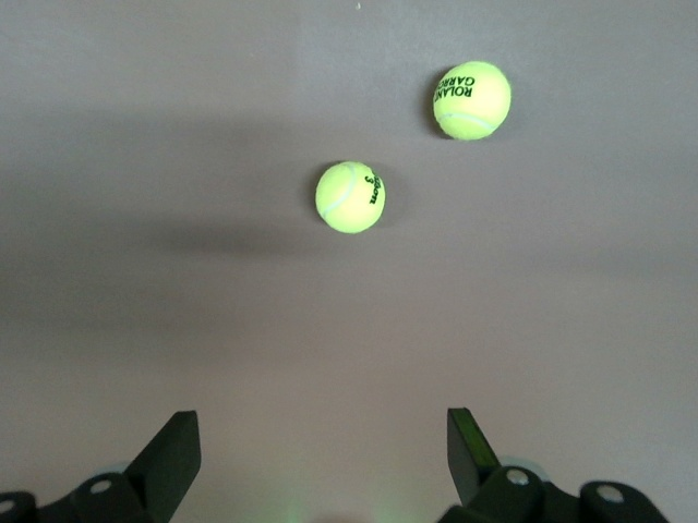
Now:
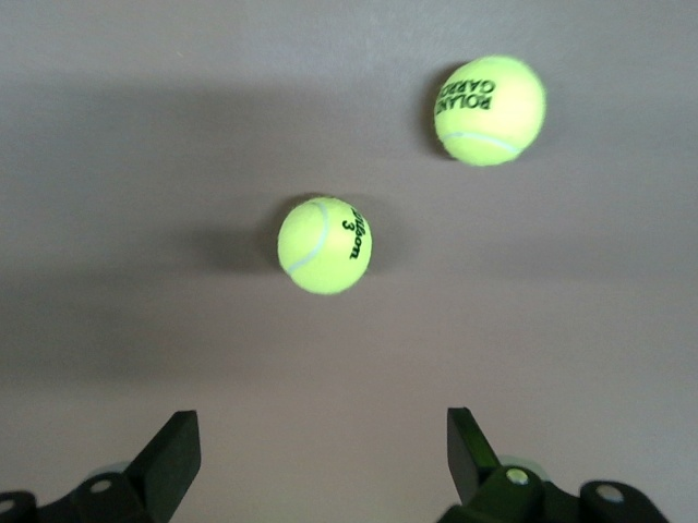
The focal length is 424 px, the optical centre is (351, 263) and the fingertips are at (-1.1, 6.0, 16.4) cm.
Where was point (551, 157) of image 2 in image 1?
[520, 137]
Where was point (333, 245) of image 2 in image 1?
[357, 193]
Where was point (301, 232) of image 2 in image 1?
[334, 183]
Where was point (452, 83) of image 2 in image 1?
[445, 79]
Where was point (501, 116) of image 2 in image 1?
[479, 101]
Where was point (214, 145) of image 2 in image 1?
[271, 122]
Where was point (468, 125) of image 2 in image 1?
[456, 108]
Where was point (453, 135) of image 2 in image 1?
[445, 116]
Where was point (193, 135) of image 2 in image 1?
[256, 114]
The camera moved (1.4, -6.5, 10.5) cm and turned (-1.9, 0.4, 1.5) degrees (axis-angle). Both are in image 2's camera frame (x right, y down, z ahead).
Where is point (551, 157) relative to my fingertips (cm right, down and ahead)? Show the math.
In image 1: (520, 137)
Lens distortion: small
Without the rotation = (520, 137) rotated by (1.9, -0.4, -1.5) degrees = (515, 118)
Parallax in y = 118 - 157 = -39 px
Pixels from centre = 118 - 263 = -145 px
Depth = (focal length · move down - pixels from centre · move ahead) / parallax = (424 · (-6.5) - (-145) · 10.5) / (-39) = (-2756 - (-1522.5)) / (-39) = -1233.5 / (-39) = 31.6 cm
Right of the camera = (x - centre x) · depth / focal length = (551 - 351) · 31.6 / 424 = 14.9 cm
Down from the camera = (y - centre y) · depth / focal length = (157 - 263) · 31.6 / 424 = -7.9 cm
Offset = (right, down, depth) - fingertips = (14.9, -7.9, 31.6) - (-1.1, 6.0, 16.4) = (16.0, -13.9, 15.2) cm
Between the fingers? no
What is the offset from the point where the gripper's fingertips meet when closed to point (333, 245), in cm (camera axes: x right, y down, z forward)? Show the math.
In image 1: (357, 193)
Lens distortion: small
Without the rotation = (357, 193) rotated by (1.9, -0.4, -1.5) degrees = (352, 178)
Parallax in y = 178 - 245 = -67 px
Pixels from centre = 178 - 263 = -85 px
Depth = (focal length · move down - pixels from centre · move ahead) / parallax = (424 · (-6.5) - (-85) · 10.5) / (-67) = (-2756 - (-892.5)) / (-67) = -1863.5 / (-67) = 27.8 cm
Right of the camera = (x - centre x) · depth / focal length = (333 - 351) · 27.8 / 424 = -1.2 cm
Down from the camera = (y - centre y) · depth / focal length = (245 - 263) · 27.8 / 424 = -1.2 cm
Offset = (right, down, depth) - fingertips = (-1.2, -1.2, 27.8) - (-1.1, 6.0, 16.4) = (-0.1, -7.2, 11.4) cm
Between the fingers? no
